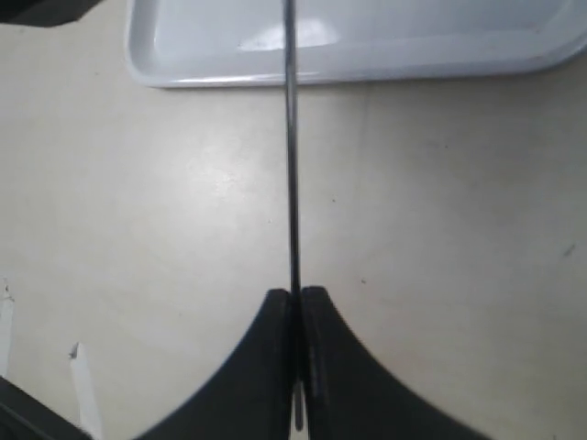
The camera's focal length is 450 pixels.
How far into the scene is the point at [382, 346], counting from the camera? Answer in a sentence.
It's about 0.193 metres away.
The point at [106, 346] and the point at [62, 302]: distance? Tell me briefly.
About 0.059 metres.
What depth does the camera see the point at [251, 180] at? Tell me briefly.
0.240 metres.
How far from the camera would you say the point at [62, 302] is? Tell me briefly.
0.329 metres from the camera.
